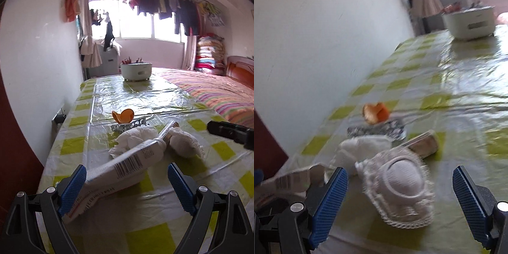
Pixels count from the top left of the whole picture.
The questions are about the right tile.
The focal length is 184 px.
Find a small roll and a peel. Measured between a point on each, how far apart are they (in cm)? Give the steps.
Small roll: pixel (425, 142), depth ~ 21.1 cm
Peel: pixel (376, 113), depth ~ 30.3 cm
Offset in the image plane ~ 7.9 cm
Depth offset = 30.3 - 21.1 = 9.2 cm
Total distance = sqrt(offset in the image plane**2 + depth offset**2) = sqrt(7.9**2 + 9.2**2) = 12.1 cm
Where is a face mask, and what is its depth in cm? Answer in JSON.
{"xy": [401, 183], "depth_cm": 15.5}
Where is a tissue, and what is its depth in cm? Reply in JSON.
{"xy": [359, 150], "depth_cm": 23.4}
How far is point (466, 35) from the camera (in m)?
0.576
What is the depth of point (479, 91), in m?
0.309
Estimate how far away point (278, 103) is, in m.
0.486
